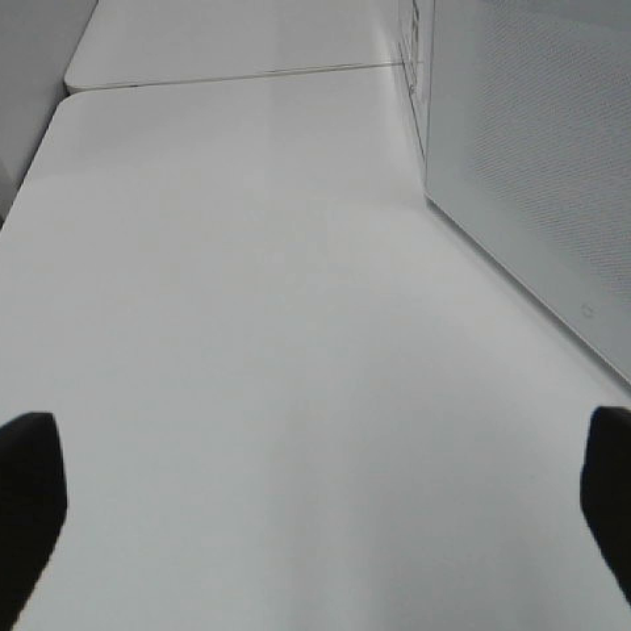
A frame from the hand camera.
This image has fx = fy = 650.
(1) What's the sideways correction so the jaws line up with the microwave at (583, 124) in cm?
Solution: right by 13.8 centimeters
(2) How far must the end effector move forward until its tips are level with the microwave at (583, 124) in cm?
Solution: about 24.6 centimeters
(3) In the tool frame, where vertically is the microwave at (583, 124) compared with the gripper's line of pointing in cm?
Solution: up by 3.1 centimeters
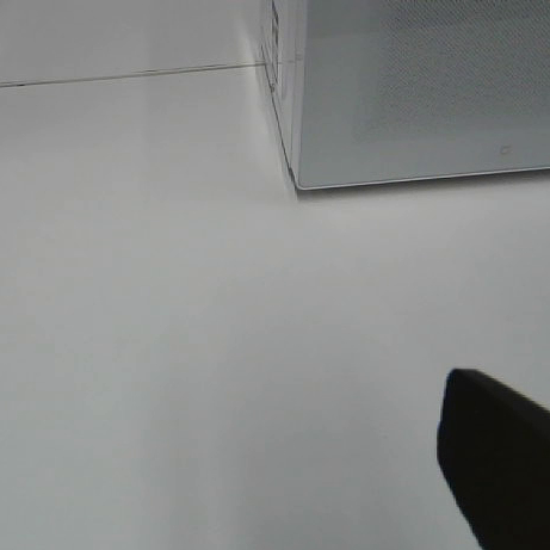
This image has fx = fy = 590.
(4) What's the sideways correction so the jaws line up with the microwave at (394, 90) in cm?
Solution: right by 14.8 centimeters
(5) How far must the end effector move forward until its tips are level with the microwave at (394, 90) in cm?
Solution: about 36.0 centimeters
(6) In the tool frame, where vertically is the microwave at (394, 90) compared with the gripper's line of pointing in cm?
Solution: up by 3.4 centimeters
